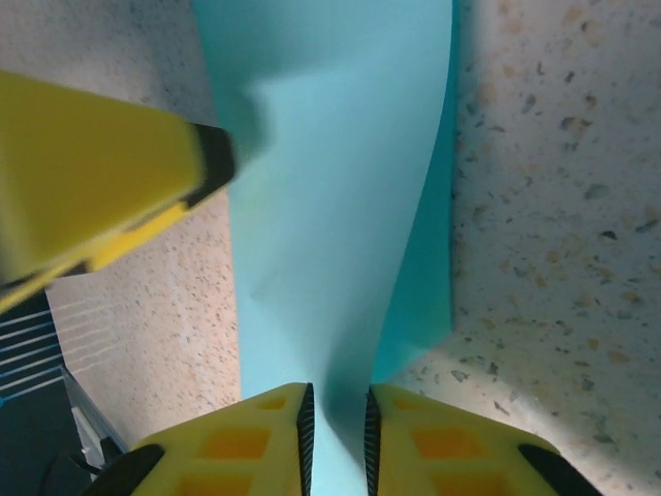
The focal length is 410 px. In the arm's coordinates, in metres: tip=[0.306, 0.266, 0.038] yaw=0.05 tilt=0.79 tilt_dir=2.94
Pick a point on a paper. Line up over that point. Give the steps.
Paper: pixel (328, 88)
Where the gripper would land: (410, 354)
Error right in the picture ≈ -0.028 m
Error up in the picture ≈ 0.072 m
Picture right, in the arm's axes = (cos(yaw), sin(yaw)) = (cos(0.05), sin(0.05)) = (0.999, 0.050)
Picture up, in the arm's axes = (-sin(yaw), cos(yaw)) = (-0.050, 0.999)
Move = error right × picture right + error up × picture up = -0.028 × (0.999, 0.050) + 0.072 × (-0.050, 0.999) = (-0.032, 0.071) m
Target = tip + move = (0.306, 0.266) + (-0.032, 0.071) = (0.274, 0.337) m
Length of the move = √((-0.032)² + 0.071²) = 0.078 m
Lined up already (within 0.02 m)? 0.078 ≥ 0.02, so no
